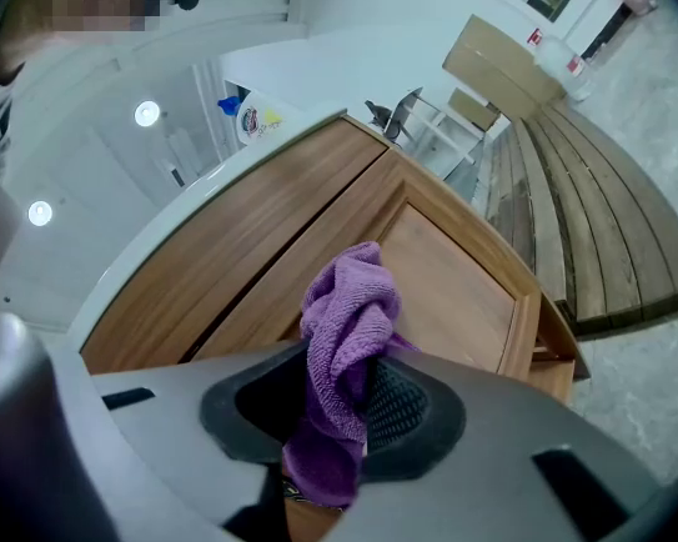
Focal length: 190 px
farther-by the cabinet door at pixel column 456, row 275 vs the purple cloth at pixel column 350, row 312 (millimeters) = 76
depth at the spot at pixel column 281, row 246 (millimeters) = 130
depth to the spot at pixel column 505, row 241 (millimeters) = 189
